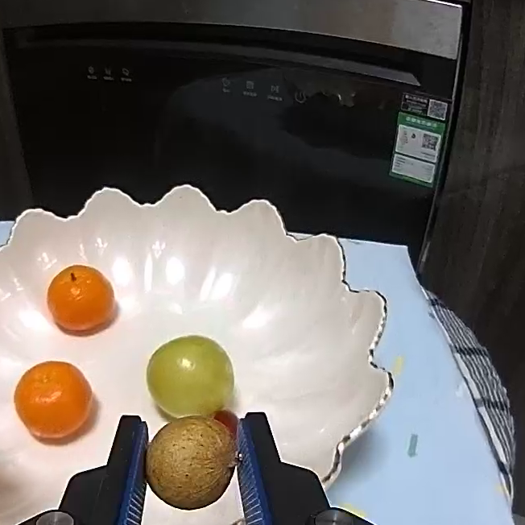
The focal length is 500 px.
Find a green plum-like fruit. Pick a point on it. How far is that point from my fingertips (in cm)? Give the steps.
Where the fingertips would meet: pixel (195, 436), depth ≈ 12.9 cm
Green plum-like fruit: pixel (190, 370), depth ≈ 26.3 cm
Ahead = object depth − fingertip depth = 26.3 − 12.9 = 13.4 cm
Right of the fingertips ≈ -0.2 cm
Down from the fingertips ≈ 0.2 cm
Distance = √(ahead² + right² + down²) = √(13.4² + (-0.2)² + 0.2²) = 13.4 cm
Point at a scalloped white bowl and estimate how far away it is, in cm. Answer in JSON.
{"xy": [185, 265], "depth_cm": 37.0}
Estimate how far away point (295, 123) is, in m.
0.467
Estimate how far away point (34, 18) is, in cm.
56.0
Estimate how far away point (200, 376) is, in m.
0.262
